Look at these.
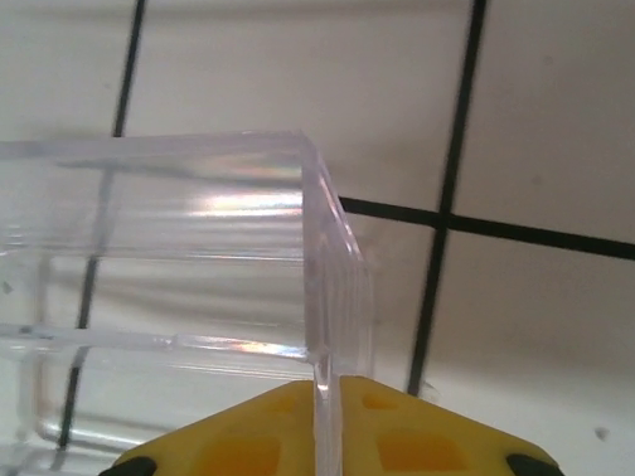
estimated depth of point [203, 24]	14.4 centimetres.
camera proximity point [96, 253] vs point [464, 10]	Point [464, 10].
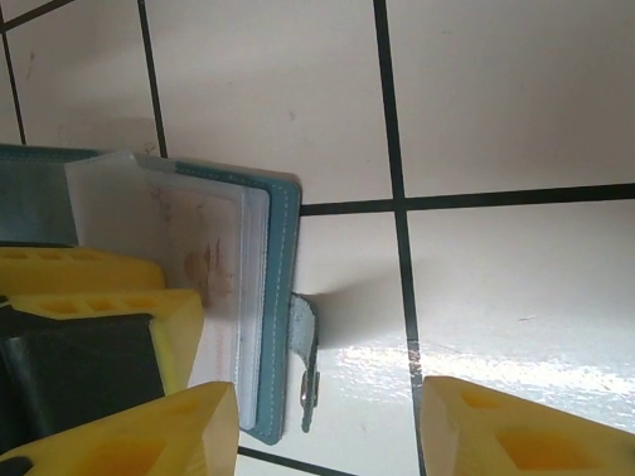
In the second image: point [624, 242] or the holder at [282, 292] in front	Point [624, 242].
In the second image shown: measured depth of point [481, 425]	7.1 centimetres.
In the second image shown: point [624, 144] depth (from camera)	12.1 centimetres.
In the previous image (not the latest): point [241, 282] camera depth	14.0 centimetres.
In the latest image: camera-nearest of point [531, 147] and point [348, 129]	Point [531, 147].
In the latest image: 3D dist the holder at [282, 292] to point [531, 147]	9.4 centimetres.
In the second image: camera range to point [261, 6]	16.6 centimetres.
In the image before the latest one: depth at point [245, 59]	14.0 centimetres.
